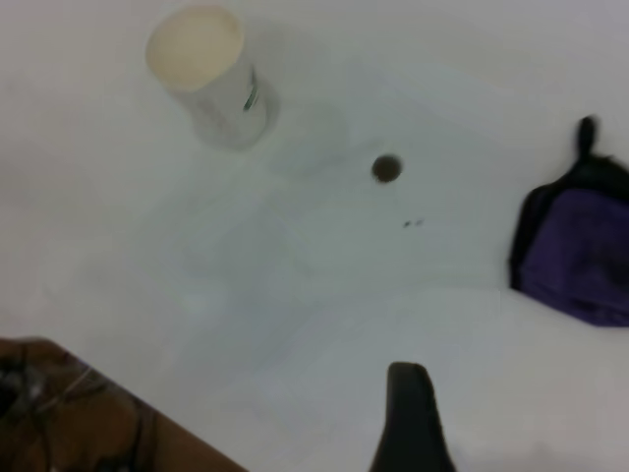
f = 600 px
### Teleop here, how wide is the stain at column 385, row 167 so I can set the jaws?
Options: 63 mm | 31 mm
31 mm

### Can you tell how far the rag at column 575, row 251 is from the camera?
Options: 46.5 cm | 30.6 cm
46.5 cm

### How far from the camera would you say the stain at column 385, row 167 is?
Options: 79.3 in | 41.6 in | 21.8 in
21.8 in

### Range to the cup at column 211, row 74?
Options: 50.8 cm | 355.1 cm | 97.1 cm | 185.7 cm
50.8 cm

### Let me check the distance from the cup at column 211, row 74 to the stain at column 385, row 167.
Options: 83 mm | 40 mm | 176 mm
176 mm

